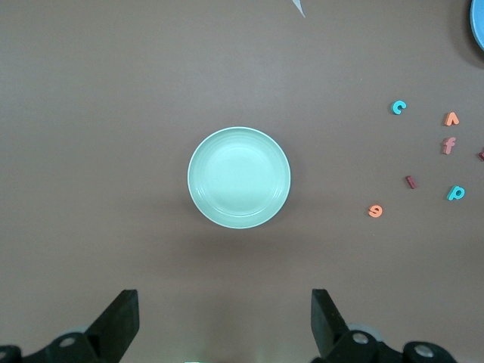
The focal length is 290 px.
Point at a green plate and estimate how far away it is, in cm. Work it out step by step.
Position in the image: (239, 172)
Edge pixels: (187, 177), (290, 177)
Apparent span = 290 - 187 = 103 px
Real span ≈ 19.5 cm
Depth = focal length · real span / apparent span = 290 · 19.5 / 103 = 54.9 cm
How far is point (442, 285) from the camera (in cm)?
62.2
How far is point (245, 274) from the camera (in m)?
0.62
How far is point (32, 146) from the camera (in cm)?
57.5
